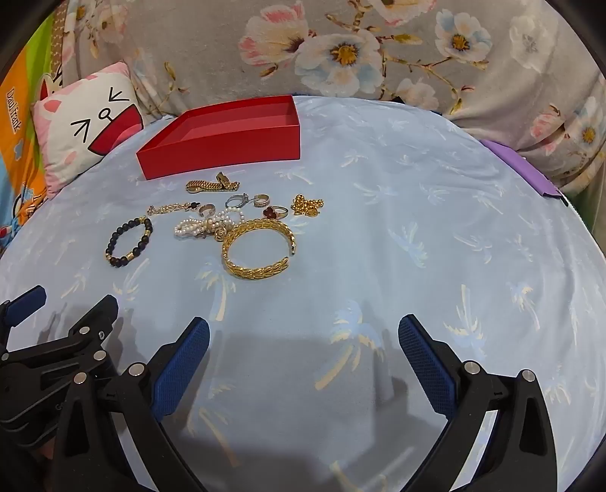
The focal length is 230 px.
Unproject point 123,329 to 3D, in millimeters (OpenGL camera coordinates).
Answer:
(-135, -56, -130)

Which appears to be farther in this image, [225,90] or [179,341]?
[225,90]

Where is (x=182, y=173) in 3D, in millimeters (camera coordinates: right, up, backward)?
(-174, 116, -289)

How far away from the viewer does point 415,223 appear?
0.677 ft

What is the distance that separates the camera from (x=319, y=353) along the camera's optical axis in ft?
0.417

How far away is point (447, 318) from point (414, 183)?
188 mm

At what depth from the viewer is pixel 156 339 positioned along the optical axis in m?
0.128

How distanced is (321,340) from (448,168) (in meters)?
0.343

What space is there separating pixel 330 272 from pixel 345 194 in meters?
0.107

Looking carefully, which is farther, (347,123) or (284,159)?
(347,123)

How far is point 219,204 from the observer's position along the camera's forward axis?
0.230m

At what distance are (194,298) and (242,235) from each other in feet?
0.229

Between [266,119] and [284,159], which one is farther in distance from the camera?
[266,119]

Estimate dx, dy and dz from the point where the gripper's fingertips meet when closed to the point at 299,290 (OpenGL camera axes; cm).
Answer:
(-0.4, 1.2, -2.8)

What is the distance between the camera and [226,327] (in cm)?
13.8

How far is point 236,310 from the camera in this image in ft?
0.481

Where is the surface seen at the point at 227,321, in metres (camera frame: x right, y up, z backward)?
(-0.049, -0.043, -0.141)

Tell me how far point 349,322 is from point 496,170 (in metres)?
0.468

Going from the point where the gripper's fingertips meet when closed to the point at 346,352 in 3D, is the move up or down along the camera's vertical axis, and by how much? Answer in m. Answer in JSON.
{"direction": "down", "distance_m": 0.020}

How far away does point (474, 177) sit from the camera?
11.74 inches

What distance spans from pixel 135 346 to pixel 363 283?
169mm

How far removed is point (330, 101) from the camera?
0.459 m

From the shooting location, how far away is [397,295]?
15.3cm

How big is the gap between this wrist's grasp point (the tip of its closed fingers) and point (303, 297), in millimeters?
26

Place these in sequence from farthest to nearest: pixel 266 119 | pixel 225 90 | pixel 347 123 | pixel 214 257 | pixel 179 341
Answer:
pixel 225 90 → pixel 266 119 → pixel 347 123 → pixel 214 257 → pixel 179 341

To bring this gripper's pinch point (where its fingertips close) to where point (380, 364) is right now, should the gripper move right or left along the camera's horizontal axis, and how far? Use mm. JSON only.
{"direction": "right", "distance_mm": 43}

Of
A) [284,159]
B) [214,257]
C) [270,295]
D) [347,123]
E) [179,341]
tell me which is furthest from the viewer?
[347,123]
